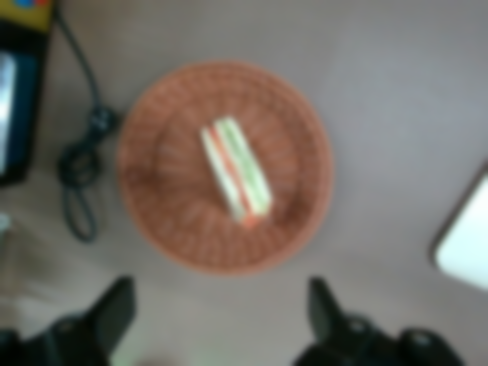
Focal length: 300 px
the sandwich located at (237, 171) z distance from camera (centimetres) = 35
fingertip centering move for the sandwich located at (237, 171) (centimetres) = right 0 / up 4
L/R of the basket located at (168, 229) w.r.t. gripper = left
